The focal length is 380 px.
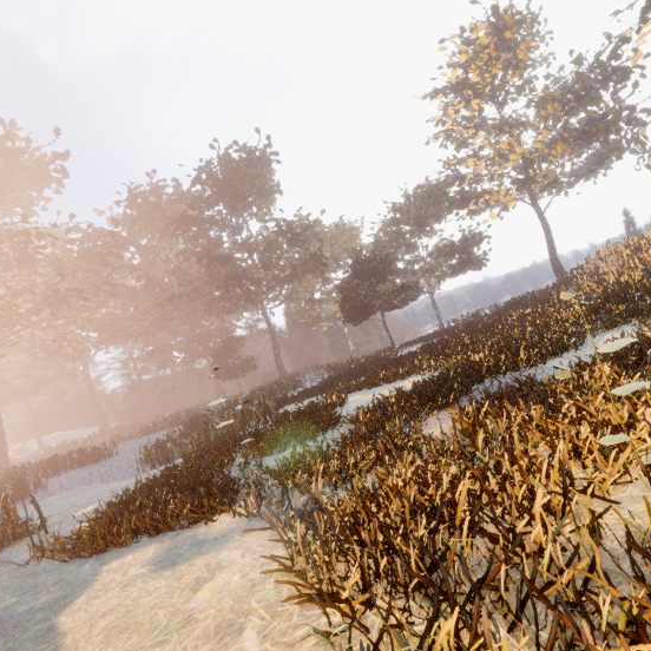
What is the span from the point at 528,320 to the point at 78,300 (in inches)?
1662

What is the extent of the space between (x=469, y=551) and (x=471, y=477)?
49.6 inches

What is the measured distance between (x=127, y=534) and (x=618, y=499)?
266 inches

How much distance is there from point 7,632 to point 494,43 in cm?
5628

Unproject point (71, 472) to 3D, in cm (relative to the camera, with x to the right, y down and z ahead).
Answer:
(-1610, 931, 2342)

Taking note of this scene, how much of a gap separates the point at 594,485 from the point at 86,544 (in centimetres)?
730

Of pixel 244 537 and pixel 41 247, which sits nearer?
pixel 244 537

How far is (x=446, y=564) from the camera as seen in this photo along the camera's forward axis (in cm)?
283

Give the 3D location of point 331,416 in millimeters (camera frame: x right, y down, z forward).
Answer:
(166, 2469, 10084)

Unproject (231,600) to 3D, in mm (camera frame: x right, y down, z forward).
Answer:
(-878, 2575, 3435)

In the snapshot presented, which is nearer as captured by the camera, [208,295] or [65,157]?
[208,295]

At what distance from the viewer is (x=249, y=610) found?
3.20 meters

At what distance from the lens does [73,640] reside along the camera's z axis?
11.9 ft

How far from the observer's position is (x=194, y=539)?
537cm

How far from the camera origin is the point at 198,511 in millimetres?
5914

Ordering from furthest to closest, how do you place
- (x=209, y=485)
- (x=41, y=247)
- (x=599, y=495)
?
1. (x=41, y=247)
2. (x=209, y=485)
3. (x=599, y=495)

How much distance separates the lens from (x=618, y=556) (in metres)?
2.45

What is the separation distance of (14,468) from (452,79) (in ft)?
185

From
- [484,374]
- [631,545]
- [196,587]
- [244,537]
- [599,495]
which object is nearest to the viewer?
[631,545]

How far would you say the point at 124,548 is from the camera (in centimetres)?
589

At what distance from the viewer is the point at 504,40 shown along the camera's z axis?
42.0 meters

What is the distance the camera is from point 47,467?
81.3ft

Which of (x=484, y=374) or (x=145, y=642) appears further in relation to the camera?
(x=484, y=374)
